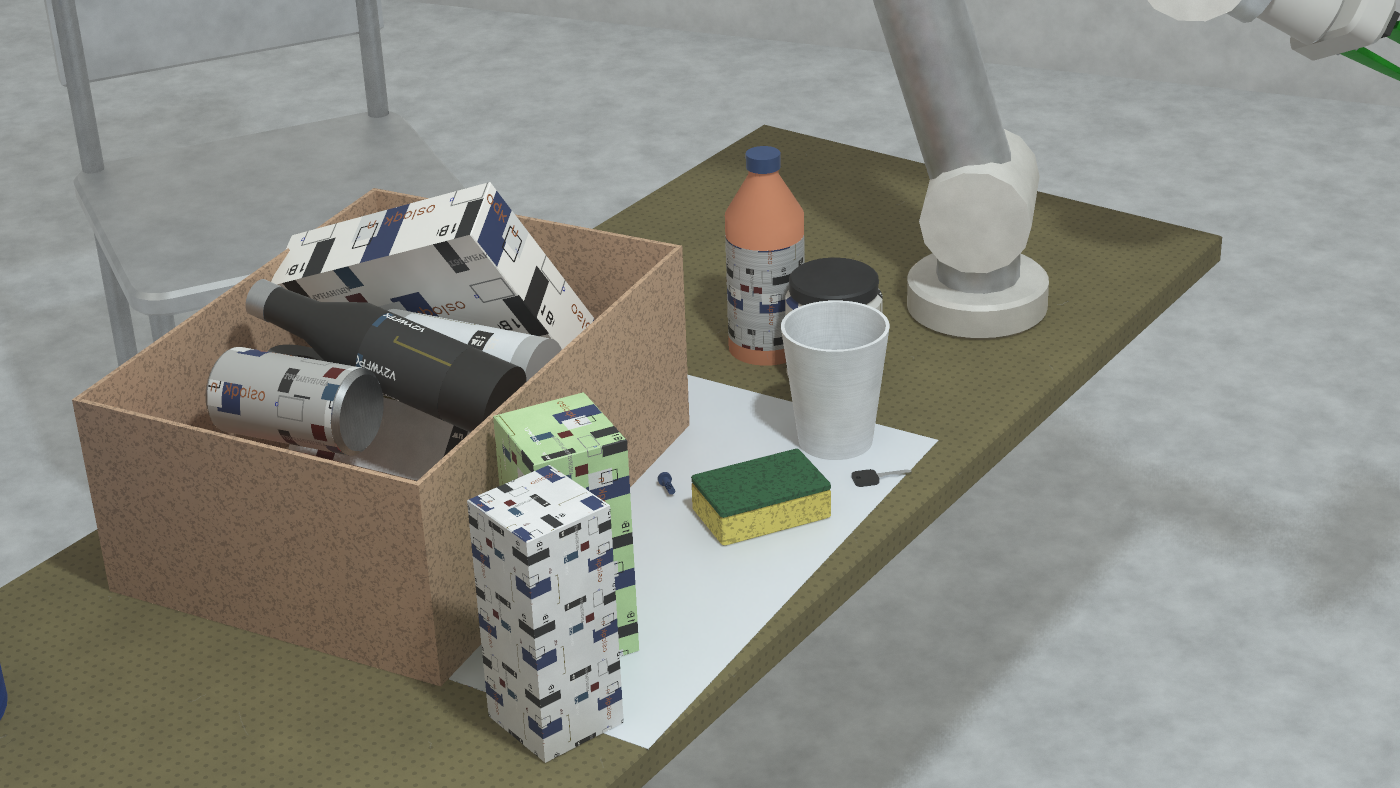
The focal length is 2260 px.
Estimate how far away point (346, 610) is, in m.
1.631
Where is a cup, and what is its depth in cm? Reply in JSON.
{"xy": [835, 375], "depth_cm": 182.2}
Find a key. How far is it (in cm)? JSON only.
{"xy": [874, 477], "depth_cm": 184.3}
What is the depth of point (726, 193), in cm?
233.9
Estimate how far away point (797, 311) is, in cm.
187.2
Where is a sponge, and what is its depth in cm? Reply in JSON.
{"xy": [761, 496], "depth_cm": 176.8}
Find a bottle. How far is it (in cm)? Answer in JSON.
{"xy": [761, 258], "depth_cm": 196.6}
